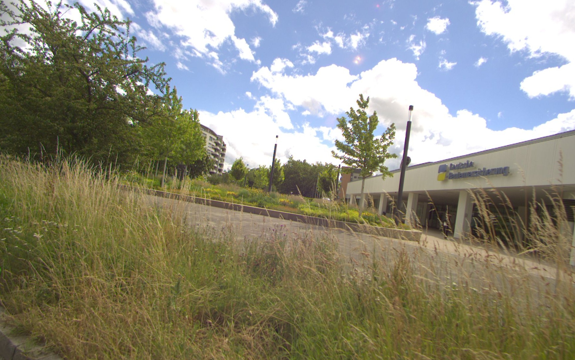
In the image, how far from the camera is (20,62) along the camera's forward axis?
9.86 metres

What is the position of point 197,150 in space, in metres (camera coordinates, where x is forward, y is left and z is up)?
(27.08, 7.91, 2.51)

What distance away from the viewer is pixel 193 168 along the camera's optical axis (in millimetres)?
68076

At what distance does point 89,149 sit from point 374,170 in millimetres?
12011

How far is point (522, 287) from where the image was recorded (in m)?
6.45

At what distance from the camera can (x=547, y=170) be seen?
1520cm

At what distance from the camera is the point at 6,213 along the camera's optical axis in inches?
162

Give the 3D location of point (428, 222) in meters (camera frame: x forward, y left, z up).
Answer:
(48.00, -22.20, -6.35)

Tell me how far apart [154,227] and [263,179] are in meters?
55.1

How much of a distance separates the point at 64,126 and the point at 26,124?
1.30 meters

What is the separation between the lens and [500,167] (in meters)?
18.6

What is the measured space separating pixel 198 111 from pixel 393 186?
23.6 metres

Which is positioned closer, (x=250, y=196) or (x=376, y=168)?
(x=376, y=168)

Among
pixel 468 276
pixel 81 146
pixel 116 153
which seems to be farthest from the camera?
pixel 116 153

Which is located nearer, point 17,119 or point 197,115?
point 17,119

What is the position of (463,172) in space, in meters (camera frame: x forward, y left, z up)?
(22.56, -12.94, 0.53)

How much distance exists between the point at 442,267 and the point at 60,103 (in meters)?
11.7

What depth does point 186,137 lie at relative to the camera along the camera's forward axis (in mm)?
21976

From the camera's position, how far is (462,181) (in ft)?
73.7

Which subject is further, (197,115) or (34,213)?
(197,115)

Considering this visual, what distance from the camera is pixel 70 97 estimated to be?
972 cm

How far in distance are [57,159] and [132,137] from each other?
250 centimetres

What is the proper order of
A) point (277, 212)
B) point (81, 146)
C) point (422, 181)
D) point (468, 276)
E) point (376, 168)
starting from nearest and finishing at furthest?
point (468, 276)
point (81, 146)
point (376, 168)
point (277, 212)
point (422, 181)
